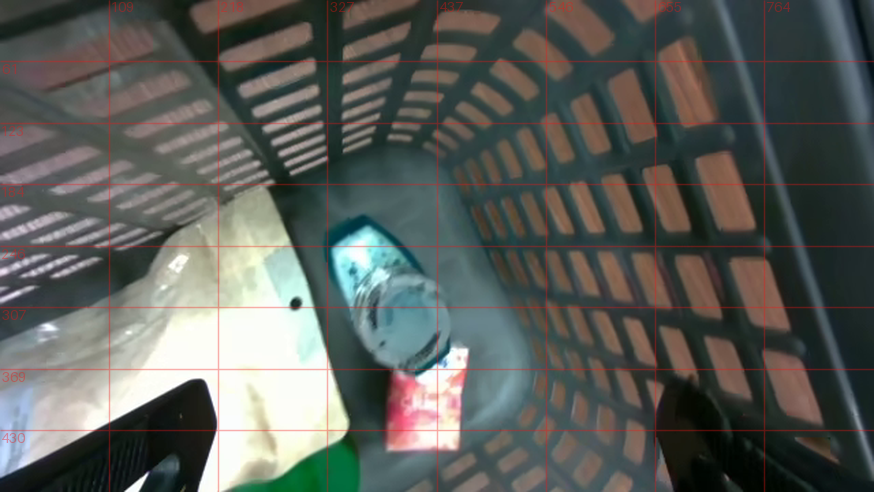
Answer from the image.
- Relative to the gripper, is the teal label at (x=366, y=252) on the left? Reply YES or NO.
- YES
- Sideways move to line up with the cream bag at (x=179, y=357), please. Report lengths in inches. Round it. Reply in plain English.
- For the cream bag at (x=179, y=357): 5 in to the left.
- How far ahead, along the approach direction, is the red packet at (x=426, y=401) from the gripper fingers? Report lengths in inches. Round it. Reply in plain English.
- Looks like 6 in.
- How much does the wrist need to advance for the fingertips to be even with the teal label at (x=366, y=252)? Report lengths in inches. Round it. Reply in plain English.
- 4 in more.
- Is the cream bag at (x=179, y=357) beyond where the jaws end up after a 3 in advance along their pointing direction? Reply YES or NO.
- YES
